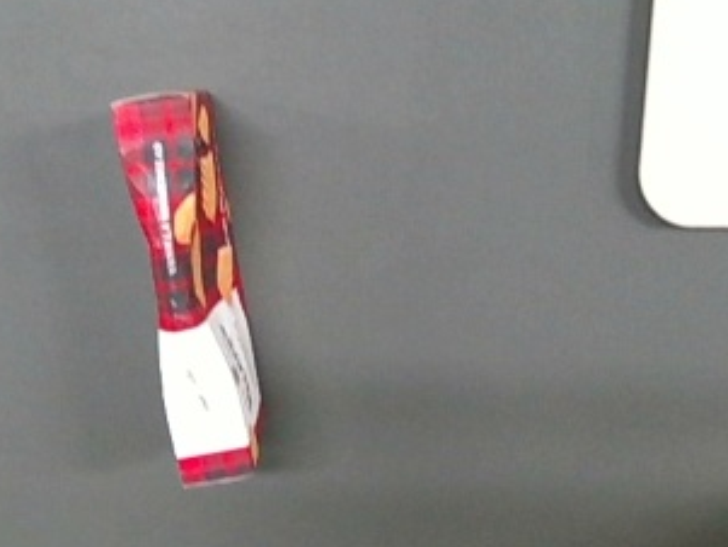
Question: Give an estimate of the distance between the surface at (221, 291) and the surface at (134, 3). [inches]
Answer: Roughly 7.0 inches

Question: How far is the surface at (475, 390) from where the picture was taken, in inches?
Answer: Roughly 24.3 inches

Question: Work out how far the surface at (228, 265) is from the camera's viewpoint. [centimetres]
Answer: Roughly 56.5 centimetres

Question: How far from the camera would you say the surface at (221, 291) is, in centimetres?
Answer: Roughly 54.9 centimetres

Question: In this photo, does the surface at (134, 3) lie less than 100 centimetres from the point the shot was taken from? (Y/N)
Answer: Y

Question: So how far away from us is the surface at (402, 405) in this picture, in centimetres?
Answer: Roughly 61.4 centimetres

